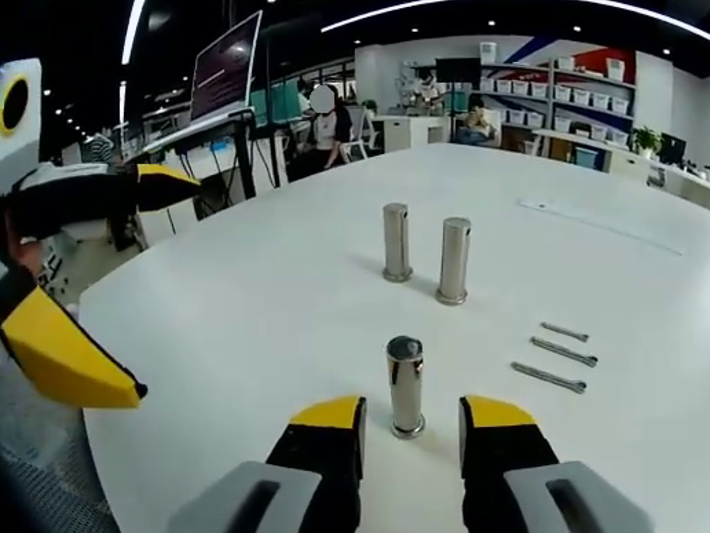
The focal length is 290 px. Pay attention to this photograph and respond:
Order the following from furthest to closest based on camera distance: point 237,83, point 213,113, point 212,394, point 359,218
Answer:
point 213,113 → point 237,83 → point 359,218 → point 212,394

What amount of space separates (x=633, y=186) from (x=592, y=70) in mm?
4663

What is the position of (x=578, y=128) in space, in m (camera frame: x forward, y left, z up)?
(3.136, -3.341, 2.181)

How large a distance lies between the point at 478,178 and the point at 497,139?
3.922 m

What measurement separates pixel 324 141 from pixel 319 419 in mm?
2408

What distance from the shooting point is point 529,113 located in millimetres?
3704

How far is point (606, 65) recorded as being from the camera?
2441mm

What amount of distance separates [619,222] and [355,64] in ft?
20.538

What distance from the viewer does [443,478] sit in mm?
105

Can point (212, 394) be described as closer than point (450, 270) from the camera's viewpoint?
Yes

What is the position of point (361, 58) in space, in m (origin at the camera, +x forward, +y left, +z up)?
(4.919, 0.031, 4.272)

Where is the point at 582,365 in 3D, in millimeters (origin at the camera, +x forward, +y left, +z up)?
(139, -146, -66)

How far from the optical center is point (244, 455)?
12.4 cm

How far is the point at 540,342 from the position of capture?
0.164 metres

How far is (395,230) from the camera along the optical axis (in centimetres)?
22.9

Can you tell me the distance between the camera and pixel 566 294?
0.203 metres

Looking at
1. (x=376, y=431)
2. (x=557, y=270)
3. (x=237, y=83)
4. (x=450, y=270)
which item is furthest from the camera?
(x=237, y=83)

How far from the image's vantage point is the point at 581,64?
9.157ft

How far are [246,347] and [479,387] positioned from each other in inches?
6.19

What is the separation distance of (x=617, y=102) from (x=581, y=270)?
481.5cm

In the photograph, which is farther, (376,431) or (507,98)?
(507,98)

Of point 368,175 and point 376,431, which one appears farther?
point 368,175

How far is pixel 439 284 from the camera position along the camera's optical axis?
0.219 meters
